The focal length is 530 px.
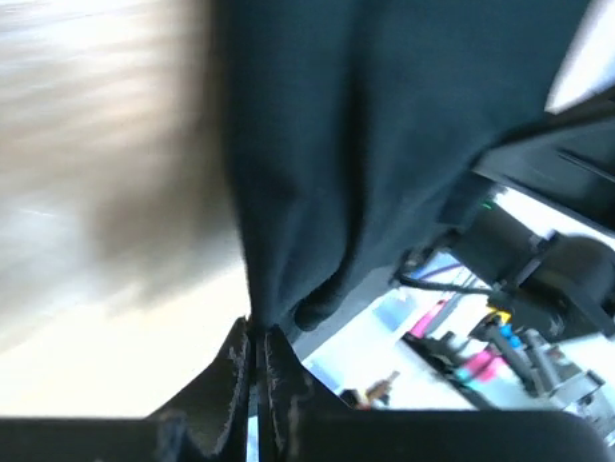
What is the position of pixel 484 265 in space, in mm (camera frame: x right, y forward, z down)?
(155, 470, 30)

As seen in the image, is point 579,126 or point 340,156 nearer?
point 340,156

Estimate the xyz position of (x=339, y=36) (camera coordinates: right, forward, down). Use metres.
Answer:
(0.008, 0.137, -0.049)

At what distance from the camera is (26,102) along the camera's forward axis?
0.268 ft

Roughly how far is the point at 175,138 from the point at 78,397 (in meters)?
0.103

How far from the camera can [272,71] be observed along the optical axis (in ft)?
0.411

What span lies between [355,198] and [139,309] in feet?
0.278

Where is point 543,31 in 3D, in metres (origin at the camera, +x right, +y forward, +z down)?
(0.095, 0.223, -0.080)

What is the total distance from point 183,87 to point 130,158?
1.9cm

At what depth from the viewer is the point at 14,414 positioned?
143 millimetres

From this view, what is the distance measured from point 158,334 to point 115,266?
0.056 meters

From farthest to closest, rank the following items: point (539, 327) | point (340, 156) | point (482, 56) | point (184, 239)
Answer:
point (539, 327) > point (482, 56) > point (340, 156) > point (184, 239)

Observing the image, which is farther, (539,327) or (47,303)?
(539,327)

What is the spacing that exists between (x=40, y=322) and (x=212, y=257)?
6.2 cm

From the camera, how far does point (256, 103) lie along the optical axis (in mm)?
129

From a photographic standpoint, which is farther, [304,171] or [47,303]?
[304,171]

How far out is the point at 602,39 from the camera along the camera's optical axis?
0.427 m

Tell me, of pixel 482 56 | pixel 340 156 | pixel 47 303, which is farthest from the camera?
pixel 482 56

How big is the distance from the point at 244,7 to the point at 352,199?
9.6 centimetres

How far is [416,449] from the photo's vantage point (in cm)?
3.3

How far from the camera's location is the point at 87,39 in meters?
0.083

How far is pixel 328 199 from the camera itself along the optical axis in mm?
179

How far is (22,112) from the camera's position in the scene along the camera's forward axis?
82mm
